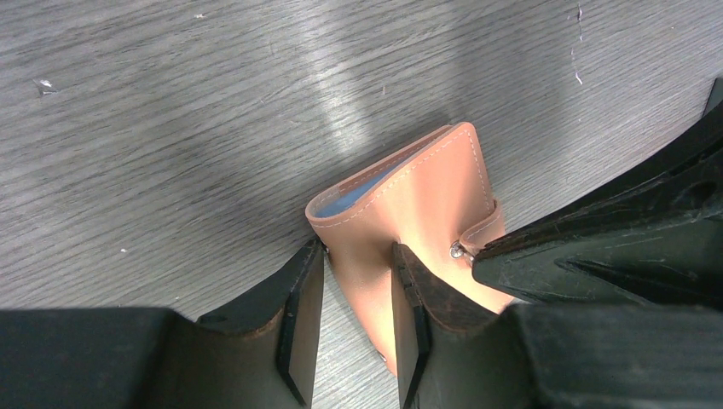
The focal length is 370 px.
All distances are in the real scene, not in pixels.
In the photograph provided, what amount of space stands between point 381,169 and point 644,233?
89 mm

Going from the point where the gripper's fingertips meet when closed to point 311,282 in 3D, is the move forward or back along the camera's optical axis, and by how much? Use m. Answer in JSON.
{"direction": "back", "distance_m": 0.027}

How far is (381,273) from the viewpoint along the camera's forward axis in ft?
0.49

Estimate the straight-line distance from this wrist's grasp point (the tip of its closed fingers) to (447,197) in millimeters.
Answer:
44

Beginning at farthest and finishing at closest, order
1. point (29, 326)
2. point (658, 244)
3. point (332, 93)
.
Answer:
1. point (332, 93)
2. point (658, 244)
3. point (29, 326)

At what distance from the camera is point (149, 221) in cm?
12.1

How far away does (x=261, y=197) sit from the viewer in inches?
5.32

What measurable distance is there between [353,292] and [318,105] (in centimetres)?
7.6

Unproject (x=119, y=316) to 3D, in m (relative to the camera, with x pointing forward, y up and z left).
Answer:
(0.034, -0.010, 0.022)

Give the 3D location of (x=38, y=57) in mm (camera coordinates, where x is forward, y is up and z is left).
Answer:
(96, 39, 85)

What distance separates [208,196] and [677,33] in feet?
0.85

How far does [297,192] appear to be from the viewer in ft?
0.46

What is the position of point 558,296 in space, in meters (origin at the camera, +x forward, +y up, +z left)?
(0.136, -0.034, -0.073)

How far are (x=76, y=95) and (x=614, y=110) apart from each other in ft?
0.80

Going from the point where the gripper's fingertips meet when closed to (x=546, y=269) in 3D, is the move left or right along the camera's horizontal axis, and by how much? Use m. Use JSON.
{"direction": "right", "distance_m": 0.069}

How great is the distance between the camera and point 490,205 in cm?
16.6

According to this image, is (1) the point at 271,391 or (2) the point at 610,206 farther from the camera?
(2) the point at 610,206

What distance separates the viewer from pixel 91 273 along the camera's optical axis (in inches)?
4.70

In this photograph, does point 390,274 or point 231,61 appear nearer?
point 231,61

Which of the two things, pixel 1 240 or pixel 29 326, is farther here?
pixel 1 240

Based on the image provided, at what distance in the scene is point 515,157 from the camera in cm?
18.4

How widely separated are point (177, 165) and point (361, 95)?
0.224 ft

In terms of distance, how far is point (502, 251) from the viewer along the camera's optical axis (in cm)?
13.9

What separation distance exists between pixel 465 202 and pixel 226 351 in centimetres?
12.7

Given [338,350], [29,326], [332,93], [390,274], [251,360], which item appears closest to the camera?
[29,326]

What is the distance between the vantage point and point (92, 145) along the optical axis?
0.352 ft

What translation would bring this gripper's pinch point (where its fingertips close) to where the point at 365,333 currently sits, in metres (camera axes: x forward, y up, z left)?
(0.033, -0.045, -0.005)
